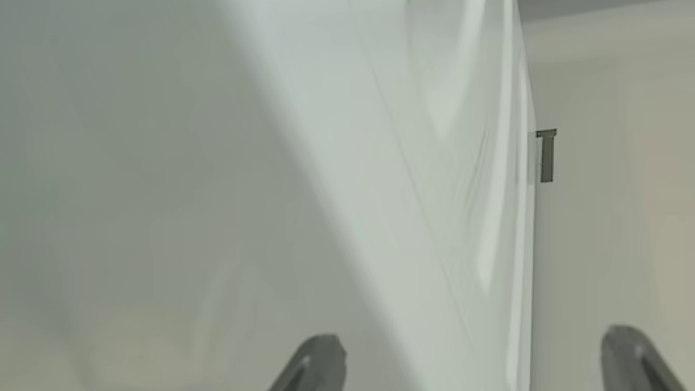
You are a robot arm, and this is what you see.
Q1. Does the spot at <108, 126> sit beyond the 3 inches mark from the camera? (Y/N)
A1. Y

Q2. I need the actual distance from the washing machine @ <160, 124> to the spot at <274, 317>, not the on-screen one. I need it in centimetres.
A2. Around 6.8 centimetres.

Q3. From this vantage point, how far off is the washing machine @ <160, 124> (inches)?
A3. Roughly 5.8 inches from the viewpoint.

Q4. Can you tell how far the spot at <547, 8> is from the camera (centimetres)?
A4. Maybe 78.4 centimetres.

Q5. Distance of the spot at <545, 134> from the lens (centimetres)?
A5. Approximately 62.3 centimetres.

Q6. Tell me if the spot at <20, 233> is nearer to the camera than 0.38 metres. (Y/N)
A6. Y

